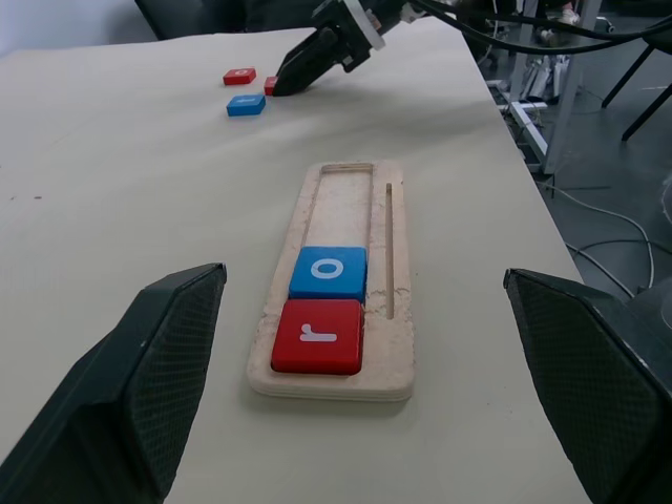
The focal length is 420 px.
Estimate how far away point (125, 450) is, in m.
0.06
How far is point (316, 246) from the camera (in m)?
0.21
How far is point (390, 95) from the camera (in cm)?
40.4
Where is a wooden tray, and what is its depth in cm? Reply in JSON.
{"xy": [351, 202], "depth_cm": 24.9}
